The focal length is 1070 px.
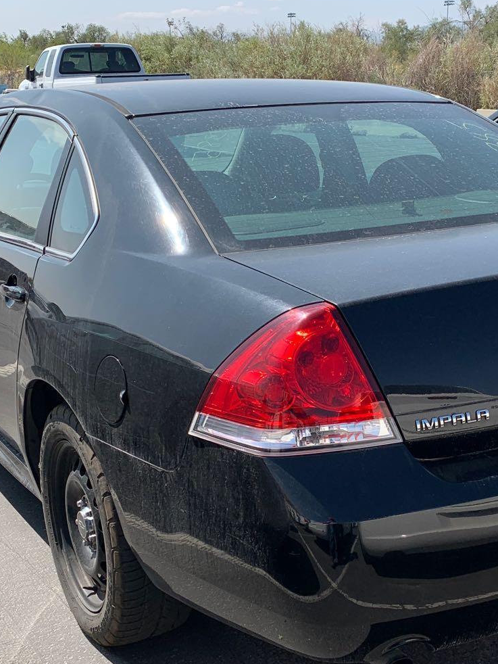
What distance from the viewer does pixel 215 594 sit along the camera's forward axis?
8.21ft

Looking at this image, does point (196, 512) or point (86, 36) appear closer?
point (196, 512)

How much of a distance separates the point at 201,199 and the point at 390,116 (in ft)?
3.21

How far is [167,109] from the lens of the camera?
11.0 feet

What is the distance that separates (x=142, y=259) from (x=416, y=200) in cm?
83

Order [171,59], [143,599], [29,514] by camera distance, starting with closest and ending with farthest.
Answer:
1. [143,599]
2. [29,514]
3. [171,59]

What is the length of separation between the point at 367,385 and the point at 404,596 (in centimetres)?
45

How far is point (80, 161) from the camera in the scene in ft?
11.0

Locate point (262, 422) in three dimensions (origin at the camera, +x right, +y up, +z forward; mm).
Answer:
(30, -195, 2289)

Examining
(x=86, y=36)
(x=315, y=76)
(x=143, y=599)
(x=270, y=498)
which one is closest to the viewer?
(x=270, y=498)

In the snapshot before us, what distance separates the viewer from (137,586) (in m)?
2.98

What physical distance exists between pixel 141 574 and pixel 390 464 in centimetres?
102

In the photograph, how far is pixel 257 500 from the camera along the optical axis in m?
2.27

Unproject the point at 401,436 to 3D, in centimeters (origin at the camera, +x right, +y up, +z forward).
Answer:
(32, -22, 225)

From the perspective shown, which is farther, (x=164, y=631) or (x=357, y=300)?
(x=164, y=631)

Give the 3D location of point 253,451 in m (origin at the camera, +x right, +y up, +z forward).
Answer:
(0.01, -0.26, 2.29)

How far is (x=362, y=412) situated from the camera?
2.26 meters

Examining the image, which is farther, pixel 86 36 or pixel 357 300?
pixel 86 36

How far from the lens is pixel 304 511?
2192 mm

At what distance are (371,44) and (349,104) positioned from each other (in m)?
25.0

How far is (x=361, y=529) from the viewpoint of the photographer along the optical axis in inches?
85.7

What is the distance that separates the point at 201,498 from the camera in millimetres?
2442

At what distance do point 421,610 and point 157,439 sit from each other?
0.76 metres
